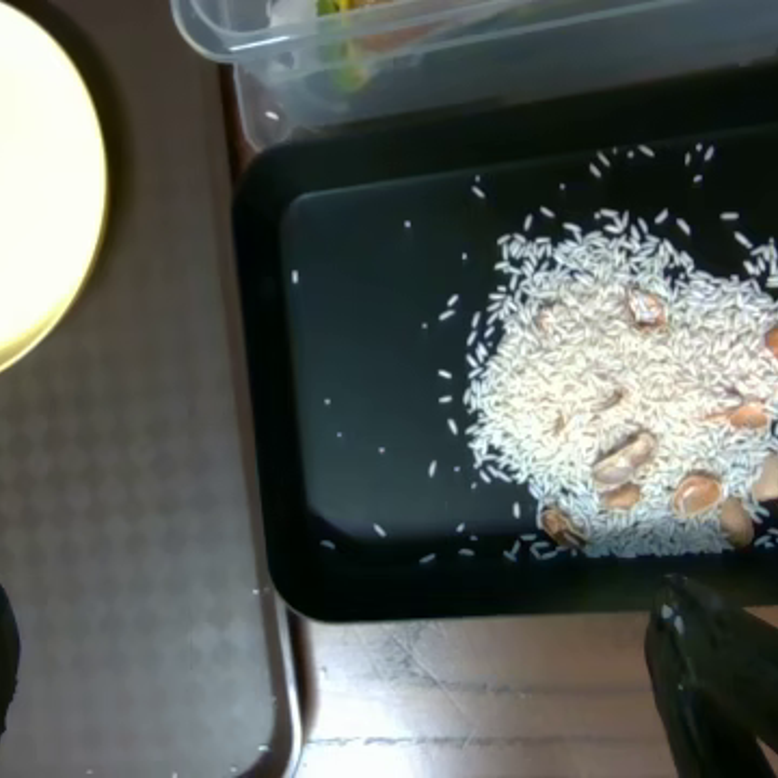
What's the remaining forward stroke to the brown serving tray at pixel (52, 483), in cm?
~20.9 centimeters
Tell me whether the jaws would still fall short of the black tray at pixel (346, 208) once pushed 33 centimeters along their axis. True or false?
false
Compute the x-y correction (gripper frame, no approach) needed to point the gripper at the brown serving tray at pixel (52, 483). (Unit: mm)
left 126 millimeters, down 108 millimeters
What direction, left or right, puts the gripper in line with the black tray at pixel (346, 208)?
right
